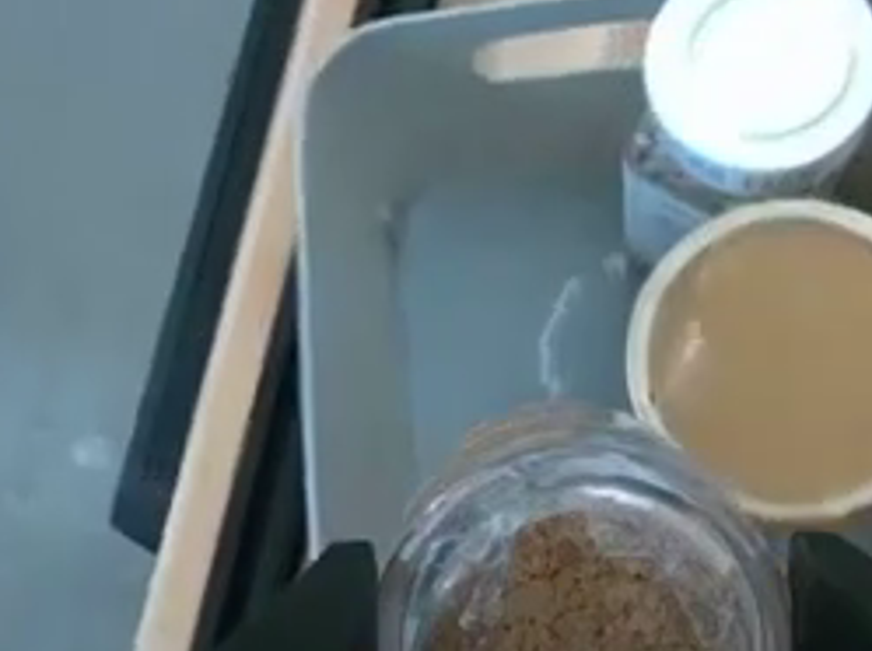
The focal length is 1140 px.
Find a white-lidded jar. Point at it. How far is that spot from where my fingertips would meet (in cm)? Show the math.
Where the fingertips would meet: at (574, 586), depth ~ 11.0 cm
White-lidded jar: at (765, 43), depth ~ 21.7 cm
Forward = object depth - fingertip depth = 21.7 - 11.0 = 10.7 cm
Right of the fingertips ~ 4.7 cm
Down from the fingertips ~ -8.5 cm
Distance = sqrt(forward**2 + right**2 + down**2) = sqrt(10.7**2 + 4.7**2 + (-8.5)**2) = 14.5 cm
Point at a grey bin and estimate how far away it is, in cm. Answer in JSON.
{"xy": [471, 278], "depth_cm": 33.0}
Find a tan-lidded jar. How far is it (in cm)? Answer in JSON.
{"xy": [796, 341], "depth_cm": 20.2}
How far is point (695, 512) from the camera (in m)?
0.098
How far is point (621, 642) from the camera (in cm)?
9.7
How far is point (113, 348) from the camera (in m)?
1.298
